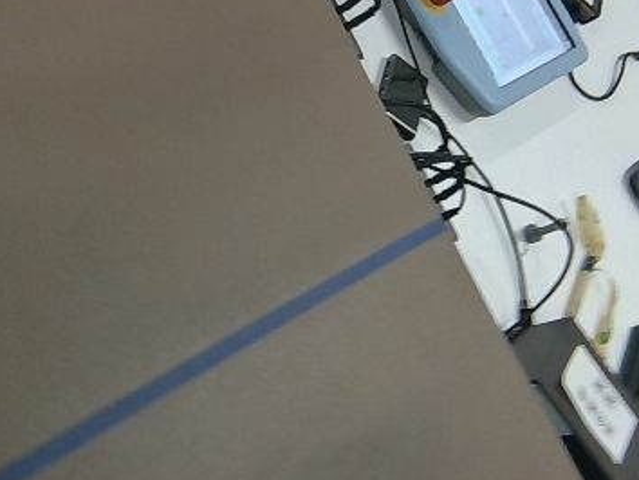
1. nearer the camera? the spot at (x=546, y=231) or the spot at (x=253, y=138)
the spot at (x=253, y=138)
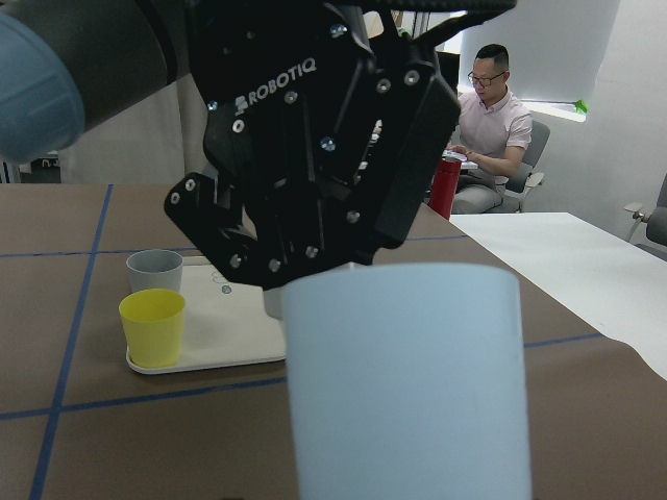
2. nearer the camera? the spot at (x=104, y=61) or the spot at (x=87, y=190)
the spot at (x=104, y=61)
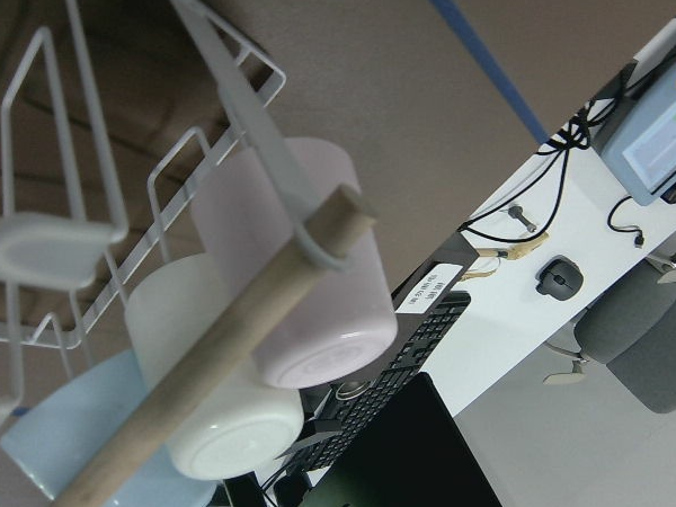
3. nearer the camera? the spot at (x=494, y=260) or the spot at (x=620, y=44)
the spot at (x=620, y=44)
